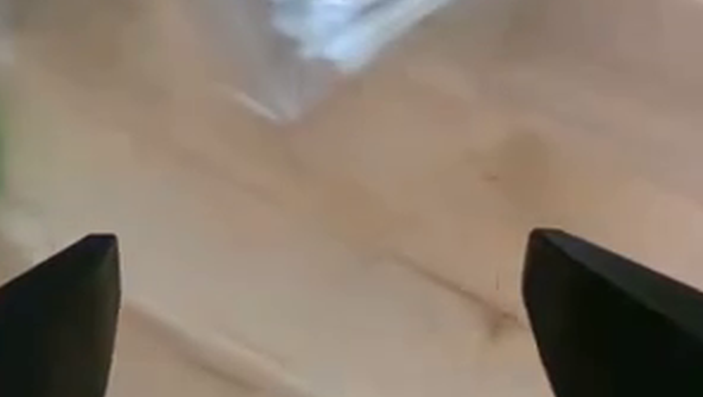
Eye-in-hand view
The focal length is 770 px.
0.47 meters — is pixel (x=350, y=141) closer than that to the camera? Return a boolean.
True
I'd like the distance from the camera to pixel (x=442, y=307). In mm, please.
About 209 millimeters
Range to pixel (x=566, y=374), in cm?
About 10.0 centimeters
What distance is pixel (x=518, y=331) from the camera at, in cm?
About 20.8 centimeters
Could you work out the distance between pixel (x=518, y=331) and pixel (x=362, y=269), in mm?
About 43 millimeters
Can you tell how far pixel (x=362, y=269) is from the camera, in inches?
About 8.3 inches
